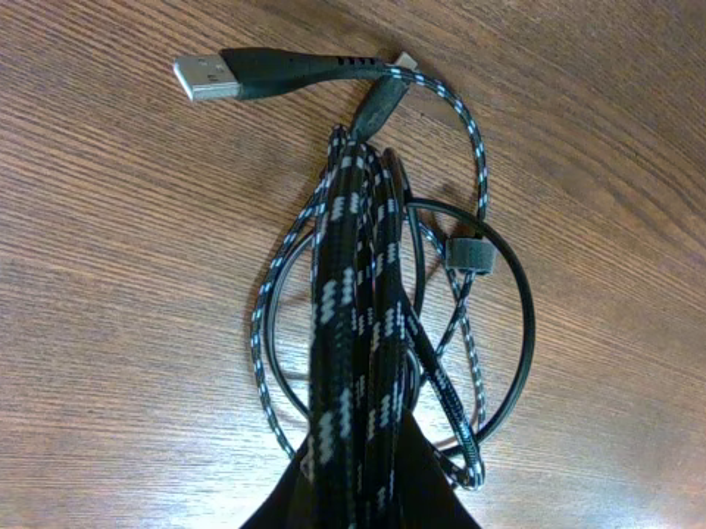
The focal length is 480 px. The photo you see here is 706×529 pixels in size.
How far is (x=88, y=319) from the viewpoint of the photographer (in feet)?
0.58

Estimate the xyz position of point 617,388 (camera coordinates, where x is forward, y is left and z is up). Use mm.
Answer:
(311, -178, -84)

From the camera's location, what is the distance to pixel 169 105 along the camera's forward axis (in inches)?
6.07

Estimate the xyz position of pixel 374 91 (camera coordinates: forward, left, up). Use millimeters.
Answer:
(170, -8, 62)

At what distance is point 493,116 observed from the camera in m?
0.19

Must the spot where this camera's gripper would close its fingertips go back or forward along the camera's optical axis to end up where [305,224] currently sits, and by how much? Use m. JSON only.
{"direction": "forward", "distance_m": 0.090}

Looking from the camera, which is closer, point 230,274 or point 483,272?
point 230,274

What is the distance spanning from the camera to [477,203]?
0.682ft

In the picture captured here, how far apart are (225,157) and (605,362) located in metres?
0.26

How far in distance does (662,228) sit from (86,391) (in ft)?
0.96

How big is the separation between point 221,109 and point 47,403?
12.9cm

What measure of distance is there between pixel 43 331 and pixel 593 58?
0.785 ft

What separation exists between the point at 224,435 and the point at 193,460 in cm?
1.8

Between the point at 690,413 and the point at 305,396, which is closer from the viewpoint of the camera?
the point at 305,396

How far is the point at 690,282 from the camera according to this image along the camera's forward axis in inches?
11.30

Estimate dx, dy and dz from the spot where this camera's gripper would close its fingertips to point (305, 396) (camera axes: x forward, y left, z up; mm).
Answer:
(128, 26, -27)

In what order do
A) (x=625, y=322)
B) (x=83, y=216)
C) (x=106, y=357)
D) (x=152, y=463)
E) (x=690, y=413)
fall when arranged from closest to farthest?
(x=83, y=216) < (x=106, y=357) < (x=152, y=463) < (x=625, y=322) < (x=690, y=413)

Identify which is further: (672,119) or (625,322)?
(625,322)

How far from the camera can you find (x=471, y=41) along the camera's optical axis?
0.579 ft

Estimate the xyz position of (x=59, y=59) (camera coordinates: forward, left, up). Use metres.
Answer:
(0.140, 0.084, 0.059)

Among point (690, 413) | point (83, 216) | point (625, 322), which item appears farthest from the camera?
point (690, 413)

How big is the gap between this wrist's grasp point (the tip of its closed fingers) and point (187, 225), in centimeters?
11.0

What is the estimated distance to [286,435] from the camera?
0.23m

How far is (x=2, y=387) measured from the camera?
17.6 centimetres

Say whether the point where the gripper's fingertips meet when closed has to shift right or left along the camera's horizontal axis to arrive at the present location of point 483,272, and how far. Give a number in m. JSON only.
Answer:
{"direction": "right", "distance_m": 0.056}

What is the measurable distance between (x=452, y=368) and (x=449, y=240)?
0.251 feet

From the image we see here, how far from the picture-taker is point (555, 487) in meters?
0.34
